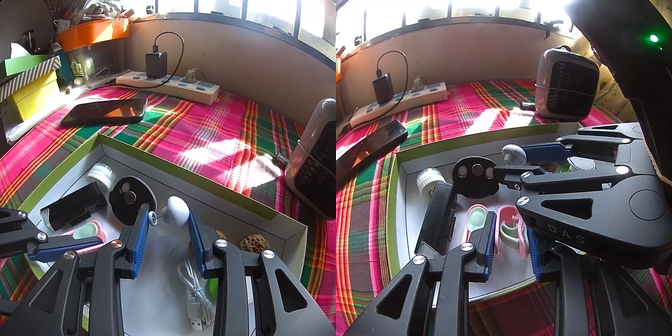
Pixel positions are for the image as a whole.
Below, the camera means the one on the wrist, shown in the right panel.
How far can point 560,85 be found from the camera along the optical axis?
22.6cm

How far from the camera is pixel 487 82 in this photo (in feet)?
1.39

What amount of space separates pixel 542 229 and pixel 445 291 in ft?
0.18

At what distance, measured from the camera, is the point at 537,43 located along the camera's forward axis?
0.39 metres

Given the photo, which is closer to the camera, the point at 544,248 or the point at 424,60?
the point at 544,248

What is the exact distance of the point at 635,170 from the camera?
0.06 metres

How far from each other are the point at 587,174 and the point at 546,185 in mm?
24

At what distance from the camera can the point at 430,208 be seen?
0.11 metres

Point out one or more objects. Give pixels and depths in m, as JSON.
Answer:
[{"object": "pink clip", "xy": [511, 227], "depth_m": 0.113}]

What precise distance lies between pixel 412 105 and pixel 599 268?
38.6 centimetres

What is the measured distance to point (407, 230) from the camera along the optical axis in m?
0.12

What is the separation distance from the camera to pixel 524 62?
439mm

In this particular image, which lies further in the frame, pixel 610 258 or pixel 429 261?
pixel 429 261

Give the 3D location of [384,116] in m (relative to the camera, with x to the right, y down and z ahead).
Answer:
(-0.267, -0.117, 0.270)

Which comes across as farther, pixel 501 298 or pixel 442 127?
pixel 442 127

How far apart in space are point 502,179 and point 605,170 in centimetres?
9.0

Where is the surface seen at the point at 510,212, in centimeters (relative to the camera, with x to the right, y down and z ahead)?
(0.5, 3.4, 11.9)

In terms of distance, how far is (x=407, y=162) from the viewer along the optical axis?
0.15m
